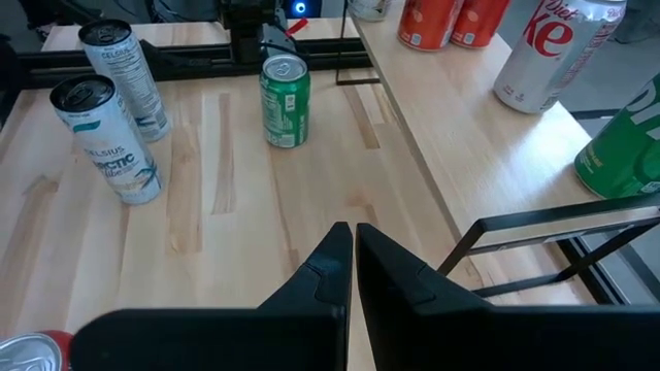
Relative to the green can at pixel (285, 75), tell me if the silver can at pixel (571, 26) is right or left in the image. right
Does the width of the green can at pixel (285, 75) fall short of 0.024 m? No.
